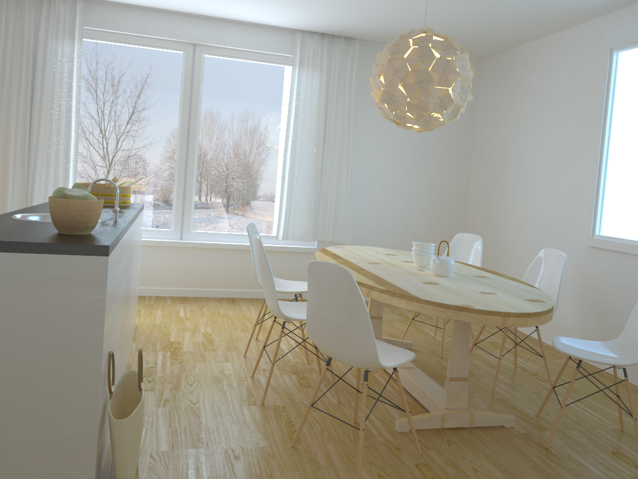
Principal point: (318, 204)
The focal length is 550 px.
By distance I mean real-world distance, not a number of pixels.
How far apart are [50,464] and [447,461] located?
167 centimetres

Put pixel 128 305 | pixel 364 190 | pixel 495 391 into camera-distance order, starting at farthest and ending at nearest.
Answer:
1. pixel 364 190
2. pixel 495 391
3. pixel 128 305

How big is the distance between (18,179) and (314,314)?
367 centimetres

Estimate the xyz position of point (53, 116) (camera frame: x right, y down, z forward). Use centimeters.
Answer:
(-237, -78, 492)

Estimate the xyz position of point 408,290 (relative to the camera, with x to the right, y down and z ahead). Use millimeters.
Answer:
(448, 429, 2761)

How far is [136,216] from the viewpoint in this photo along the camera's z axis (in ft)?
11.3

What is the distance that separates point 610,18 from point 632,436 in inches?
120

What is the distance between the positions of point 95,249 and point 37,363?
1.44ft

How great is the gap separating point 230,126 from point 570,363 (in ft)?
12.1

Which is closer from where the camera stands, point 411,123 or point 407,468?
point 407,468

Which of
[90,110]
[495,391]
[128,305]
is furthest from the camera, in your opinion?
[90,110]

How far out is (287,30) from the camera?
5.51 meters

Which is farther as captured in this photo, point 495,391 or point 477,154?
point 477,154

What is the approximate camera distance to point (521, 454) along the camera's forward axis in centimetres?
266

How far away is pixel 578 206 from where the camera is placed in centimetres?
447

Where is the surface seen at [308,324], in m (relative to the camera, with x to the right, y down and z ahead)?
(-0.05, 0.55, 2.53)

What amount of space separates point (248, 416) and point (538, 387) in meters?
1.96

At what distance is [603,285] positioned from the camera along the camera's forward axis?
4162mm

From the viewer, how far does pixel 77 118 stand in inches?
199

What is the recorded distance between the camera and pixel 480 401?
3289 mm

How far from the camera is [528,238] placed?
5063 millimetres

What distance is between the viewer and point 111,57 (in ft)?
17.0

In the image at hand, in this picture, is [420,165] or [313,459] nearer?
[313,459]
